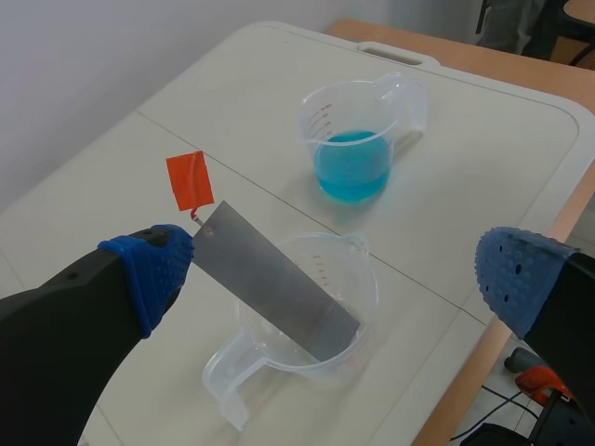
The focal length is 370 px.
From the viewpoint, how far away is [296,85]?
1.630 ft

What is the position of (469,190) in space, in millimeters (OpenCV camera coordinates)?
(161, -38, 346)

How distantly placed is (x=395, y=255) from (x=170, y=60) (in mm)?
610

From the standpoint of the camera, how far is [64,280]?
75 millimetres

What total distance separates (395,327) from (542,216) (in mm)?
164

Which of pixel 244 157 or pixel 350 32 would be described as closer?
pixel 244 157

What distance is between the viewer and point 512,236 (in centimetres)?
9.3

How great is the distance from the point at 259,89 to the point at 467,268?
0.363 meters

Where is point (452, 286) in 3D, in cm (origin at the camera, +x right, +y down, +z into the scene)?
(12.4, 4.6, 29.9)

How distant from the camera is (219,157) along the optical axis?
17.65 inches

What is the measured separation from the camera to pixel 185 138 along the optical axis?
0.482 meters

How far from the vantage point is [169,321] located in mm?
339

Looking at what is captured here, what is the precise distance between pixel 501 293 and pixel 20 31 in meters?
0.685

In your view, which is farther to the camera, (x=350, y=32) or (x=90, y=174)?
(x=350, y=32)

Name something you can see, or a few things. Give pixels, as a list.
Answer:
- plate [272, 289]

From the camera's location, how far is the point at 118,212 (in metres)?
0.434

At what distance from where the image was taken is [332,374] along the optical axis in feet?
0.930

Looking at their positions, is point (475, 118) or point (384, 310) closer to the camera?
point (384, 310)
